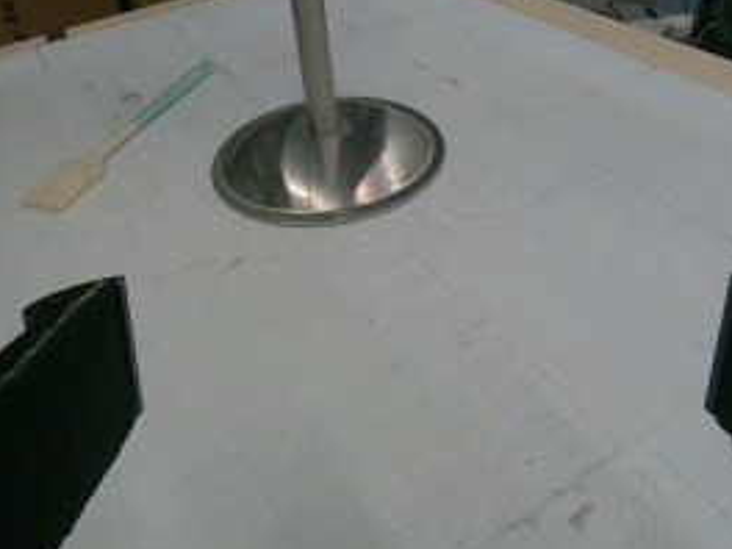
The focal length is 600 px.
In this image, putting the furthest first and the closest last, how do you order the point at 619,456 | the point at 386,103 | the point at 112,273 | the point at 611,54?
the point at 611,54
the point at 386,103
the point at 112,273
the point at 619,456

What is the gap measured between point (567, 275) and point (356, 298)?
0.327 feet

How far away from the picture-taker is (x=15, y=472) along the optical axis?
0.204 feet

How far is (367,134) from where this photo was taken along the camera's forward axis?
385 mm

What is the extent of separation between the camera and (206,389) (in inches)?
9.91

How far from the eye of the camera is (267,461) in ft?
0.736

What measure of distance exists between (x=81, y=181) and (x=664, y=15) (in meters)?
1.989

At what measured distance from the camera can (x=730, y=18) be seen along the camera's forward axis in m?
1.403

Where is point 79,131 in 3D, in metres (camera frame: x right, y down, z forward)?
(-0.211, -0.105, 0.437)

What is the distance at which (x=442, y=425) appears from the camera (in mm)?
230

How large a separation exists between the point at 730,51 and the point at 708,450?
1.540 m

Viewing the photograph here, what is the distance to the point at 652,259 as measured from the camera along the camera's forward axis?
0.946 feet

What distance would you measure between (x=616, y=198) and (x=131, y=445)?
268mm

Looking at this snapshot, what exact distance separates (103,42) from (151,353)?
419 millimetres

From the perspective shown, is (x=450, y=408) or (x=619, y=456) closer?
(x=619, y=456)

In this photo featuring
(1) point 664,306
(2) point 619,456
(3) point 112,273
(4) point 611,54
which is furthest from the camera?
(4) point 611,54

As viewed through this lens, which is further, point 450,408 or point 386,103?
point 386,103

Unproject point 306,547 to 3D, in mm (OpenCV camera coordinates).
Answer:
(-20, 91, 199)

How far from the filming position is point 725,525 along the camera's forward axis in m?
0.194

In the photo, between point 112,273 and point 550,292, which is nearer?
point 550,292

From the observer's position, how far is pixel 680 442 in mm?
216

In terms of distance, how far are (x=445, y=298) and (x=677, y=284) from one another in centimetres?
10.5

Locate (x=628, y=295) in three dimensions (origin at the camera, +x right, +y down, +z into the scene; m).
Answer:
(0.118, 0.009, 0.272)
